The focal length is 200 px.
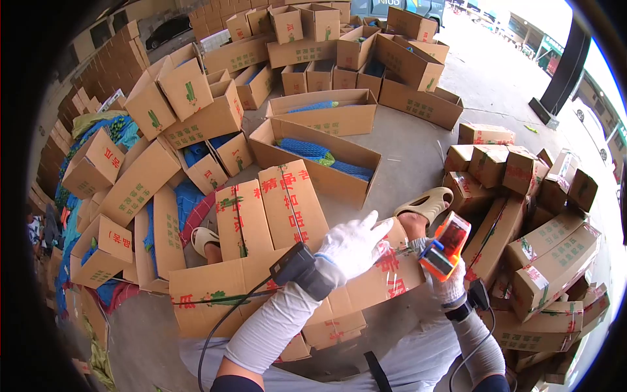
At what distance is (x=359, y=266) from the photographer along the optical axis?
12.51 inches

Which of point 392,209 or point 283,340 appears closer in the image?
point 283,340

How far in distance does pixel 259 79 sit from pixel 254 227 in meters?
1.02

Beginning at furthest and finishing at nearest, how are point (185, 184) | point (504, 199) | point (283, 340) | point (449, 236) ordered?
point (185, 184), point (504, 199), point (449, 236), point (283, 340)

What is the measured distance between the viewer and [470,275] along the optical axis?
0.54 metres

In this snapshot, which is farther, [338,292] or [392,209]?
[392,209]

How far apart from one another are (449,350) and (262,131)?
104.4 cm

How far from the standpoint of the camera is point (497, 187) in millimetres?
652

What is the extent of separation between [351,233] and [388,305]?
0.47 m

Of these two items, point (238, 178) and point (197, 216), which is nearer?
point (197, 216)

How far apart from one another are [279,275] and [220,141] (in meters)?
0.80

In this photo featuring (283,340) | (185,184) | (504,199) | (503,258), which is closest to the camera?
(283,340)

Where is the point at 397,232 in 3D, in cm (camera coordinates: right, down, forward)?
(13.3, 6.7, 38.6)

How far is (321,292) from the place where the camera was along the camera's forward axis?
0.878 ft

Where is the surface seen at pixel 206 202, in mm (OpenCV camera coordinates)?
(-574, 10, 793)

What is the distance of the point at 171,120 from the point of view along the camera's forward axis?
517 mm

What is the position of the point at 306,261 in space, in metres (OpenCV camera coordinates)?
(-0.034, 0.085, 0.267)

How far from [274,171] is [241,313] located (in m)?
0.43

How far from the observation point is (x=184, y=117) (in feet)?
1.72

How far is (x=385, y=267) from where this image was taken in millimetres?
352

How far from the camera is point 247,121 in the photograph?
1073 millimetres

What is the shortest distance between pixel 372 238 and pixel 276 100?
0.89m

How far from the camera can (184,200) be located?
79.5 centimetres
